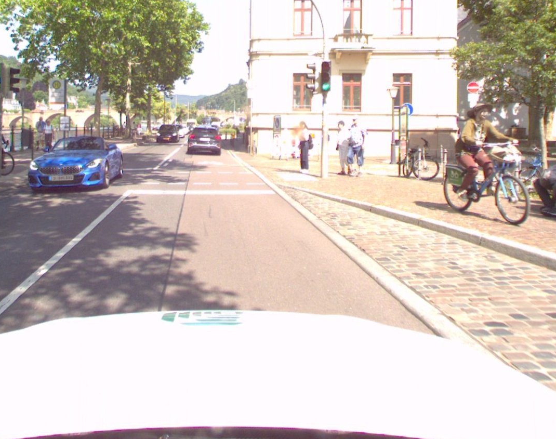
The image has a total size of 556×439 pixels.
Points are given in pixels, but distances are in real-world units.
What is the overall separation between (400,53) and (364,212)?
21178 millimetres

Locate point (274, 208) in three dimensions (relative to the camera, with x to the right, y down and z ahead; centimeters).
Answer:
(-13, -21, 936)

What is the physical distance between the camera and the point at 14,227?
7.41 meters

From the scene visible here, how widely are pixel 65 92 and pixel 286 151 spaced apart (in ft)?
35.3

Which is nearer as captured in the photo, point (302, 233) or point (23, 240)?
point (23, 240)

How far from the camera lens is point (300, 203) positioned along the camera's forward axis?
9.88 metres

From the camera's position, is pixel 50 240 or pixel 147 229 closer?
pixel 50 240

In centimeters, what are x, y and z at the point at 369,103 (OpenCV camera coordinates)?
(483, -627, 2808)

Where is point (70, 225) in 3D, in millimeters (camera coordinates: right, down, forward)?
(-3227, 119, 7541)

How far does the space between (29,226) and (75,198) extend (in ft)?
9.83

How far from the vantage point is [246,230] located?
24.5 ft

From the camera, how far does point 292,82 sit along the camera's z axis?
27840 millimetres

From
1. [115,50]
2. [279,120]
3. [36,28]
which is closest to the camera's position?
[279,120]

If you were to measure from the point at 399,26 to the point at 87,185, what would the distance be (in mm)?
21784

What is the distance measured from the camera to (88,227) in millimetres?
7365

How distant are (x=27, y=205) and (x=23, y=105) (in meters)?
16.4

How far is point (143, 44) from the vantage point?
28143 mm

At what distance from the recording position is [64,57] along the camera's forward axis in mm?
30203

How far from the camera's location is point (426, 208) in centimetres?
870

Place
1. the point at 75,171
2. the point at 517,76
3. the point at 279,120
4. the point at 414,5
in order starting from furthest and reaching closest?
the point at 414,5 → the point at 279,120 → the point at 517,76 → the point at 75,171

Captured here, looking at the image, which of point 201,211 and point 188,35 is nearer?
point 201,211

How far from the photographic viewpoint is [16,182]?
518 inches

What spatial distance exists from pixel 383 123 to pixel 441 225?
21.8 m
